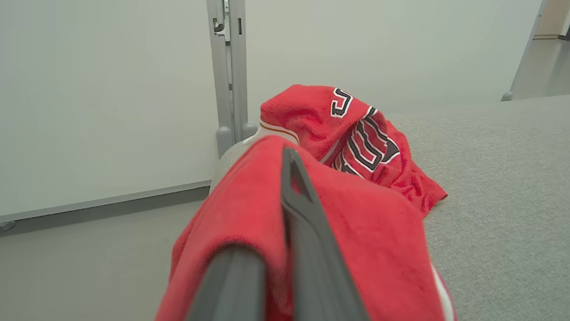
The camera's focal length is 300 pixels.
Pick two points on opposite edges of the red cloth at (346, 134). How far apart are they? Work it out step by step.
Real span ≈ 20.0 cm
Endpoints: (276, 95), (438, 185)
Apparent span = √((438 - 276)² + (185 - 95)²) = 185 px
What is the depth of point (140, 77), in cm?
65.6
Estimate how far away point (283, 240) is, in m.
0.071
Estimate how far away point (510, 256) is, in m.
0.253
